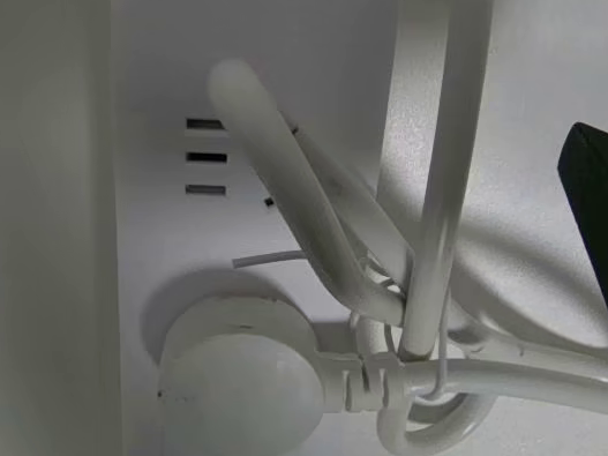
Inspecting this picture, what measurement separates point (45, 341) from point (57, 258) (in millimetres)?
26

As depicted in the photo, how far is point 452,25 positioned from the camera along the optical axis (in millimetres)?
156

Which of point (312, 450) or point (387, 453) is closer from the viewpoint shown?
point (312, 450)

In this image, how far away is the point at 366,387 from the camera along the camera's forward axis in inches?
6.04

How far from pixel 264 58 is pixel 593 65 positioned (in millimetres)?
75

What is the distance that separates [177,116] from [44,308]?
0.245 feet

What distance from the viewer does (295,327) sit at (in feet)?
0.486

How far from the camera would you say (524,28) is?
164mm

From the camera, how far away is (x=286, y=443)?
152 mm

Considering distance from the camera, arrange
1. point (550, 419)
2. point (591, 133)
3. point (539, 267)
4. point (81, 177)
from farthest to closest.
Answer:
point (550, 419), point (539, 267), point (81, 177), point (591, 133)

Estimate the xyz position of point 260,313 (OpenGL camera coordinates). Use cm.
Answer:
(-0.9, -1.6, -14.6)

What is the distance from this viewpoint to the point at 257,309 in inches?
5.75

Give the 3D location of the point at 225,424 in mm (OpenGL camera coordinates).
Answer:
(-16, -38, -149)

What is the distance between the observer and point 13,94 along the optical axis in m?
0.161

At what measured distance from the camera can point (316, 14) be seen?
0.452ft

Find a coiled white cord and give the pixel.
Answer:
[447,107]

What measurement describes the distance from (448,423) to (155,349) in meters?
0.090

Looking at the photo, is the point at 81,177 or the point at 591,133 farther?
the point at 81,177
